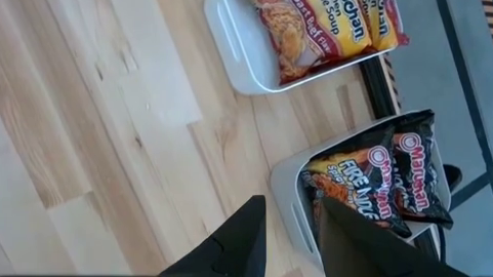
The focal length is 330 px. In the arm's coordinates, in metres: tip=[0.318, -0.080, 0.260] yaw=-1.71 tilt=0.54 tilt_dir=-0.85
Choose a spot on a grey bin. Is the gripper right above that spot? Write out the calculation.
Grey bin: pixel (289, 187)
Going straight down, the gripper lands at: (179, 181)
Offset right in the picture ≈ 0.105 m
Offset up in the picture ≈ -0.005 m
Picture right, in the arm's axes = (cos(yaw), sin(yaw)) = (cos(-1.71), sin(-1.71)) = (-0.139, -0.990)
Picture up, in the arm's axes = (-sin(yaw), cos(yaw)) = (0.990, -0.139)
Move = offset right · picture right + offset up · picture up = 0.105 · (-0.139, -0.990) + (-0.005) · (0.990, -0.139) = (-0.020, -0.103) m
New position = tip + move = (0.318, -0.080) + (-0.020, -0.103) = (0.298, -0.183) m
Length of the move = √((-0.020)² + (-0.103)²) = 0.105 m
Lined up (within 0.02 m)? 0.105 ≥ 0.02, so no
